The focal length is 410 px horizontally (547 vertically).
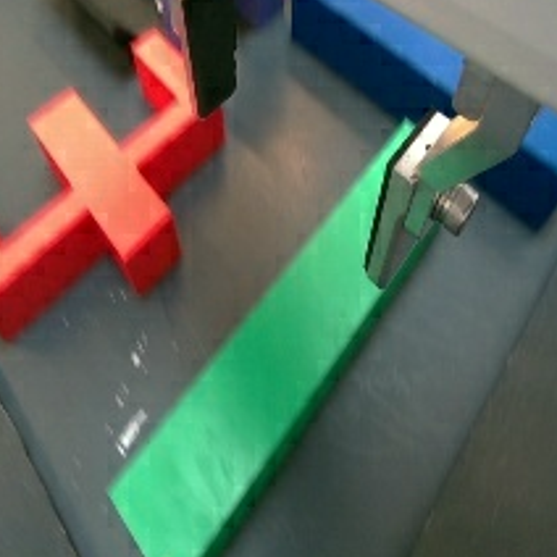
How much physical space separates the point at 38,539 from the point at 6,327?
0.085 m

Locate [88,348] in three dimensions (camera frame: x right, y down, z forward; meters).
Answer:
(-0.100, 0.027, 0.212)

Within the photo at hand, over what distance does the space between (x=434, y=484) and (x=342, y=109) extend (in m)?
0.184

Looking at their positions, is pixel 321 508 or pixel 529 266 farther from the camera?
pixel 529 266

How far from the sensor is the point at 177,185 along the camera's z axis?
0.253 m

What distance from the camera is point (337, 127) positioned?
274 millimetres

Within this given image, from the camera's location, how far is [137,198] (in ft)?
0.698

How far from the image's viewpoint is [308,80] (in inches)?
11.49

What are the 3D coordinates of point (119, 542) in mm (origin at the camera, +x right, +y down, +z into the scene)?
(-69, 86, 179)

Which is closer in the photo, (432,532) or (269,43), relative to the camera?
(432,532)

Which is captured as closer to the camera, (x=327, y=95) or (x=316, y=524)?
(x=316, y=524)

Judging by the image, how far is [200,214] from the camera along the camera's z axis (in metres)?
0.246

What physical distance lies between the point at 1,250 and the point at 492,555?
0.237 metres

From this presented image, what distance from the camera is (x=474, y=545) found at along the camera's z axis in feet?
0.521

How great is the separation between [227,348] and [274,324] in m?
0.022

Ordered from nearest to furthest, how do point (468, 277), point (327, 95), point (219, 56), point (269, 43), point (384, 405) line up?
point (219, 56), point (384, 405), point (468, 277), point (327, 95), point (269, 43)

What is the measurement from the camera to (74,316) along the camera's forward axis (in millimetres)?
219

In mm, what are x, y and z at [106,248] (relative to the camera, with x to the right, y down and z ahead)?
(-99, -13, 233)

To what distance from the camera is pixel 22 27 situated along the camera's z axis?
31.3 centimetres

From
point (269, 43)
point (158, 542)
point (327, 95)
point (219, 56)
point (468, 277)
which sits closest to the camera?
point (158, 542)

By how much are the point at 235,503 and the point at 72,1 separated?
1.085 feet

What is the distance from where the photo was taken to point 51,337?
0.214 m

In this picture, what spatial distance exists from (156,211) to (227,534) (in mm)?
120
